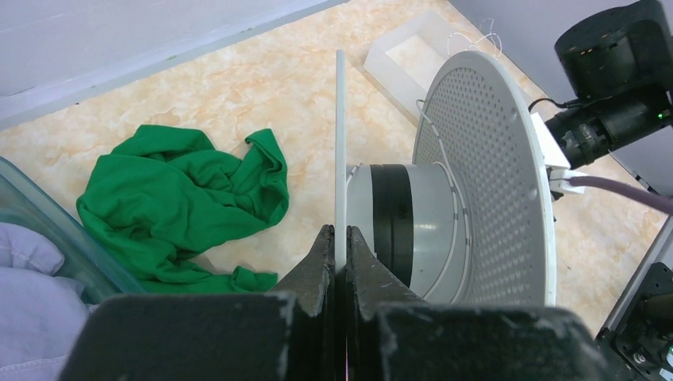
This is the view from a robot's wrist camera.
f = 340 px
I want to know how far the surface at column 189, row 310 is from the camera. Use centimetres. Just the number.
3.3
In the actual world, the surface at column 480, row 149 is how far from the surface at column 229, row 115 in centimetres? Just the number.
43.4
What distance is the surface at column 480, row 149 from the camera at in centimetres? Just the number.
14.2
